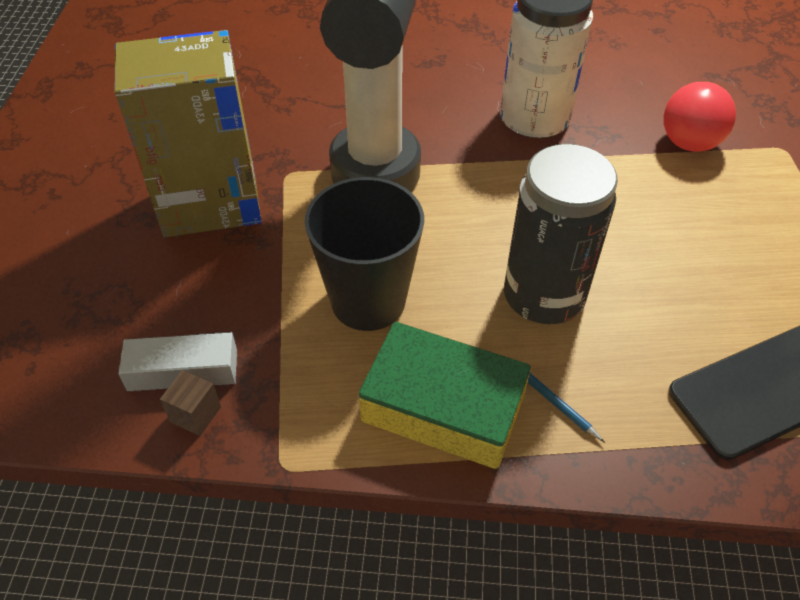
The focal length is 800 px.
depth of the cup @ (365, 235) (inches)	26.4
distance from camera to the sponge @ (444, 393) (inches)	22.9
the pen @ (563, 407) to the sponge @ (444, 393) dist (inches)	3.9
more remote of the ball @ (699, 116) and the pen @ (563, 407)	ball
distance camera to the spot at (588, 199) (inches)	22.1
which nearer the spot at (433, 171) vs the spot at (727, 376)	spot at (727, 376)
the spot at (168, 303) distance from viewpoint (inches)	26.9
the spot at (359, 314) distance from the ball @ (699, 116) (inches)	15.0
